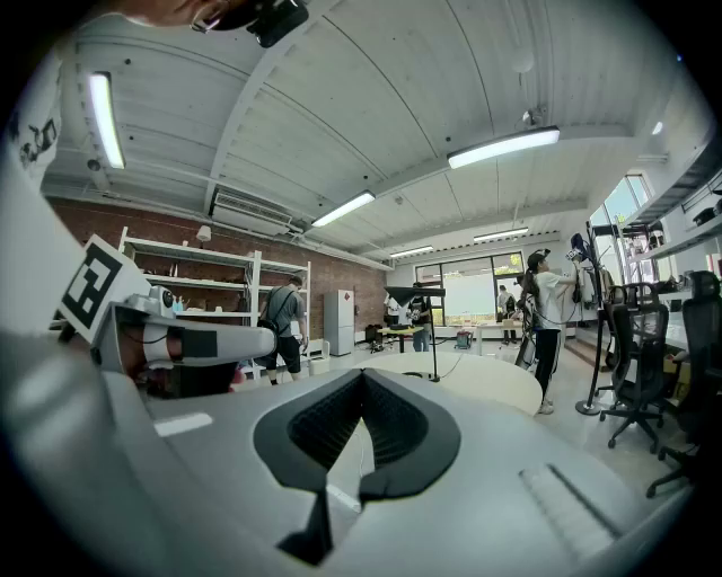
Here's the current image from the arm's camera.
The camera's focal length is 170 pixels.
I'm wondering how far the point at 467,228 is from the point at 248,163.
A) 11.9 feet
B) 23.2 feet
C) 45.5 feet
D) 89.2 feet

A) 11.9 feet

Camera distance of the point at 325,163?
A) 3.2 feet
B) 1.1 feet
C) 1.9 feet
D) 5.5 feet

D) 5.5 feet

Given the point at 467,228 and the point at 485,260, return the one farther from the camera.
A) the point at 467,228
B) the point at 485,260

B) the point at 485,260

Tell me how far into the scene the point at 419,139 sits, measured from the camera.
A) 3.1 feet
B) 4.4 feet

B) 4.4 feet

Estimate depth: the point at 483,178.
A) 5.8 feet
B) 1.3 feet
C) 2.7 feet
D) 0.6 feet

A) 5.8 feet

